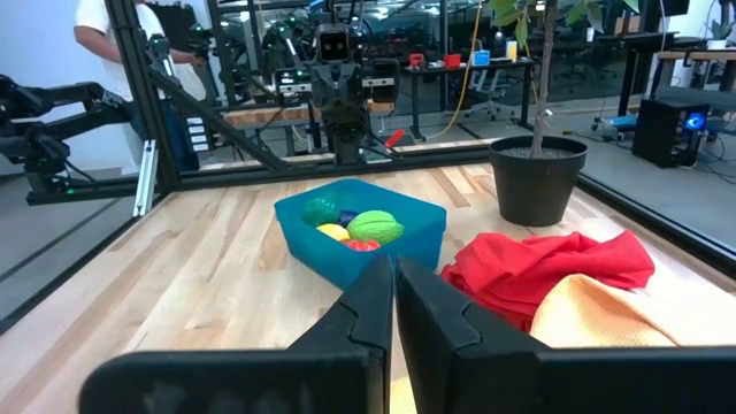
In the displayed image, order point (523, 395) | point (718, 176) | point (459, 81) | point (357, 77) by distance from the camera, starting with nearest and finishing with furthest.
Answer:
point (523, 395), point (357, 77), point (718, 176), point (459, 81)

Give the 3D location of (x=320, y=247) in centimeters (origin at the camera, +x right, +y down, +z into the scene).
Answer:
(-5.0, 4.5, 40.1)

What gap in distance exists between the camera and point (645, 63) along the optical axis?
3640 mm

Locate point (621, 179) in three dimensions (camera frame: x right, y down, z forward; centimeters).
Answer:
(183.6, -18.7, 267.7)

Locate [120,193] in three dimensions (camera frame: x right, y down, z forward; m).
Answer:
(-0.499, -0.025, 0.752)

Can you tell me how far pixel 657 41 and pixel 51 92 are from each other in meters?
4.39

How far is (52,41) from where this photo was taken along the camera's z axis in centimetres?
293.6

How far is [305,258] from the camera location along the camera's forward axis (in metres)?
0.45

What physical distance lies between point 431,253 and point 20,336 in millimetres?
426

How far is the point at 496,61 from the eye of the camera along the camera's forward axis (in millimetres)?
3843

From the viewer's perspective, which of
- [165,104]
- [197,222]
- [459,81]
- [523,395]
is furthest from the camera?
[459,81]

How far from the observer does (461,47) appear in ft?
13.54

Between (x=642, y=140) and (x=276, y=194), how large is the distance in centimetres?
345.3

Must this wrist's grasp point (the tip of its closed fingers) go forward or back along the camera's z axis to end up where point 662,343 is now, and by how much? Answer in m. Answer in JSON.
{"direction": "forward", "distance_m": 0.121}

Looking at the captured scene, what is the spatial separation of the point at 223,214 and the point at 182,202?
0.13m

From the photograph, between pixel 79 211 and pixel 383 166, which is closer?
pixel 383 166

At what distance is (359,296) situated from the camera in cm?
7.8

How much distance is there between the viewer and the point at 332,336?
62mm

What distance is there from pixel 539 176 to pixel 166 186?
668mm

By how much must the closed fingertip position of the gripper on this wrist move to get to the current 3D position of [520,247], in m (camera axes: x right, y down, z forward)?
(0.117, 0.016, 0.202)

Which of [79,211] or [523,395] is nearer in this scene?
[523,395]

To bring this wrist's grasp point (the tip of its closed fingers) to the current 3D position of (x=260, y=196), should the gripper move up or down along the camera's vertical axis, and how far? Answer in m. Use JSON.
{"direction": "up", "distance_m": 0.037}

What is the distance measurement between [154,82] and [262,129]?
1113 millimetres

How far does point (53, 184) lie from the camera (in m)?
0.74

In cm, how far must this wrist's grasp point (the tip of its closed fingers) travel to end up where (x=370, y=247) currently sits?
30.2

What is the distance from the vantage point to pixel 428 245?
391mm
